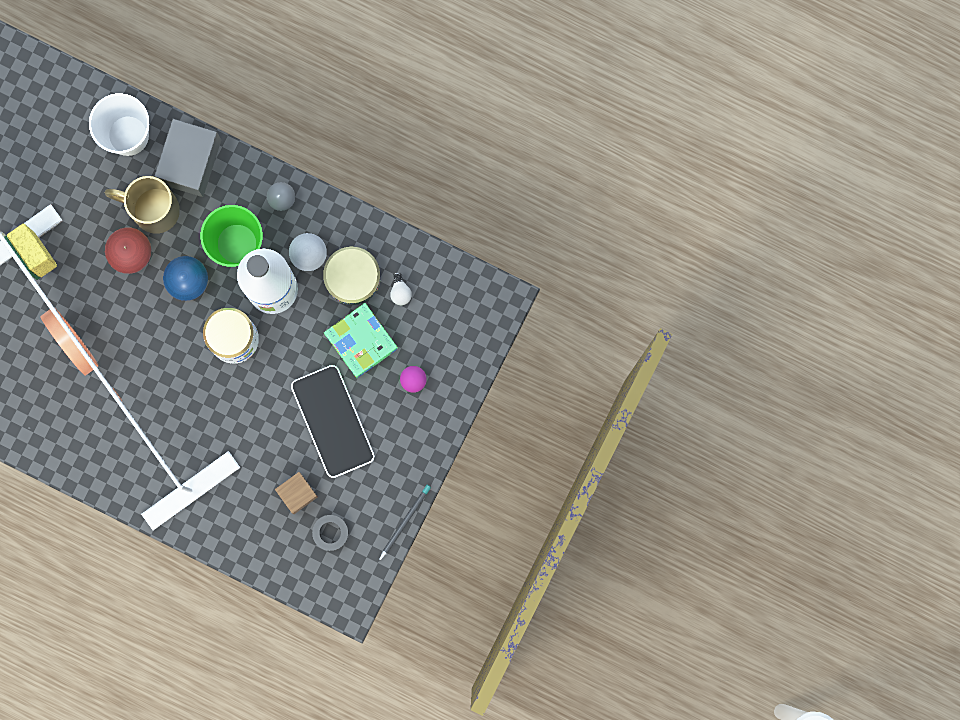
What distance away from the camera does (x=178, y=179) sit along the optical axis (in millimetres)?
4239

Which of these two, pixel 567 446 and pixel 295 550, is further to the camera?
pixel 567 446

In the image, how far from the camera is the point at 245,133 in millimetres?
5182

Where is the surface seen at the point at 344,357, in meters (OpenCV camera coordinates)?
(-0.202, -0.004, 4.264)

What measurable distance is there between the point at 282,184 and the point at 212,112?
3.092 ft

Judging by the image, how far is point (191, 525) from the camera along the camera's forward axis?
427.3cm

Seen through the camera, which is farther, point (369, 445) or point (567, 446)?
point (567, 446)

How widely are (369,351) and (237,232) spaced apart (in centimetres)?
27.2

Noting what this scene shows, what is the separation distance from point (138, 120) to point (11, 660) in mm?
1233

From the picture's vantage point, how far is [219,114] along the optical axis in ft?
17.01

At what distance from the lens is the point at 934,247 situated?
203.37 inches

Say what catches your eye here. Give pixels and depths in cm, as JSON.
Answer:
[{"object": "ball", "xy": [185, 278], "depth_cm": 423.7}, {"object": "bulb", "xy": [400, 291], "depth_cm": 427.1}]

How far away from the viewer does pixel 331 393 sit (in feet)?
14.05

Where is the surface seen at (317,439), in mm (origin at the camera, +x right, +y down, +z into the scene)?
(-243, 119, 4276)

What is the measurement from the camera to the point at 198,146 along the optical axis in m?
4.24

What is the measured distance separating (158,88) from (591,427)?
1.00m

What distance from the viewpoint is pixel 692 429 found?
16.857 feet
